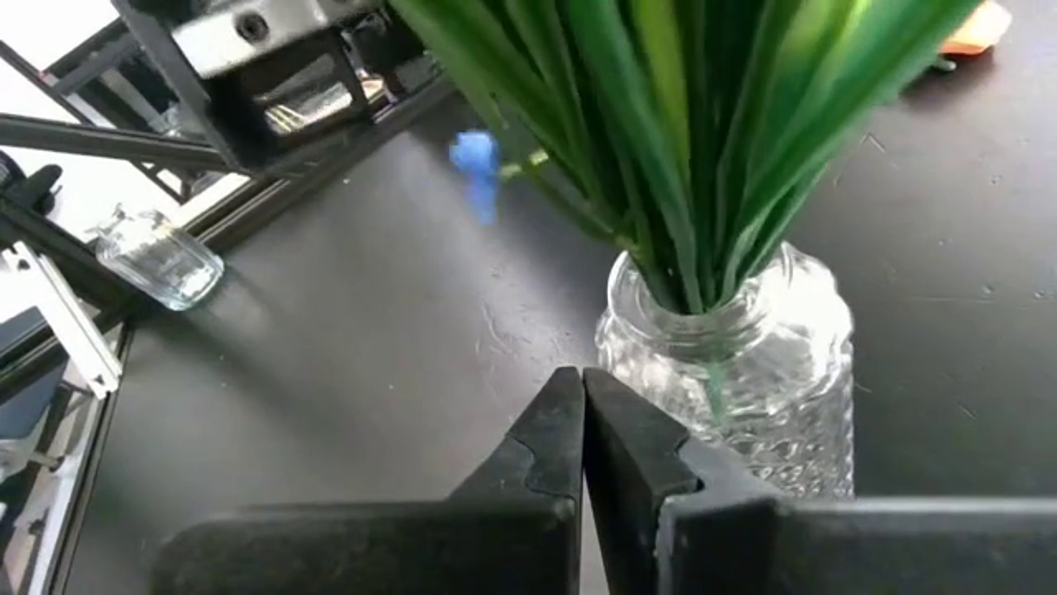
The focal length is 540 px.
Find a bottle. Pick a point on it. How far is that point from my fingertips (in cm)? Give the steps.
Where the fingertips would meet: at (590, 389), depth: about 10.9 cm
Bottle: at (149, 250), depth: about 45.0 cm
Forward = object depth - fingertip depth = 45.0 - 10.9 = 34.1 cm
Right of the fingertips: about -34.0 cm
Down from the fingertips: about -5.9 cm
Straight-line distance = sqrt(forward^2 + right^2 + down^2) = sqrt(34.1^2 + (-34.0)^2 + (-5.9)^2) = 48.5 cm
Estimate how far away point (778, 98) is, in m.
0.074
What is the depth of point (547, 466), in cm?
6.5
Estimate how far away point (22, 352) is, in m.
0.537
